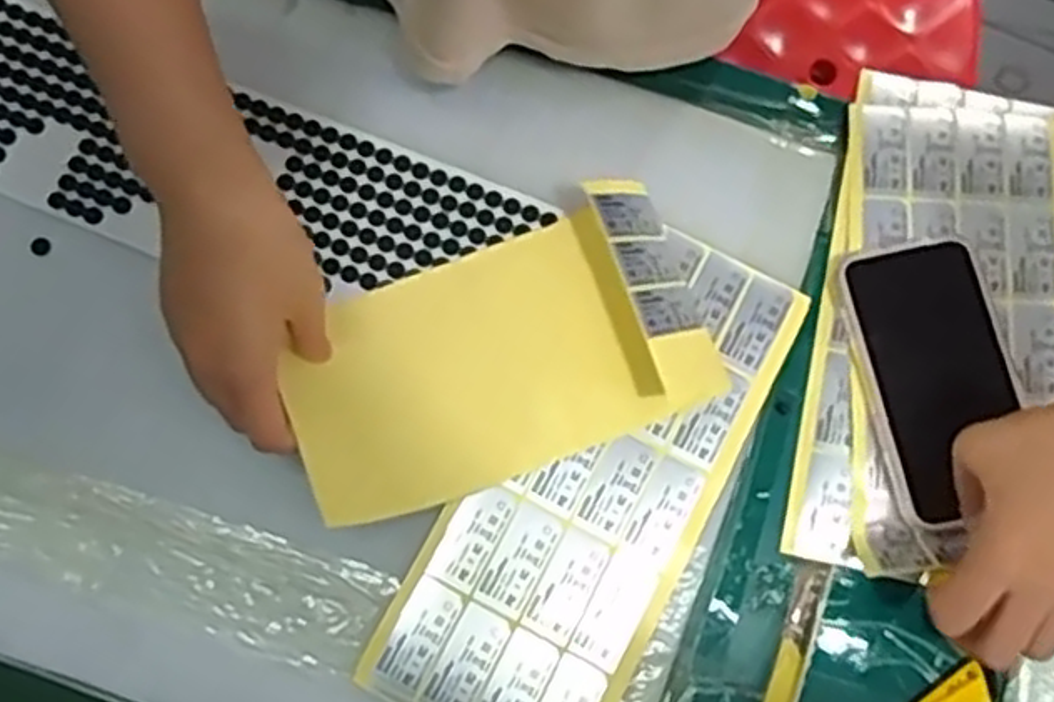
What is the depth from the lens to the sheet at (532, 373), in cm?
49.9
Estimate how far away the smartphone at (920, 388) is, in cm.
51.9
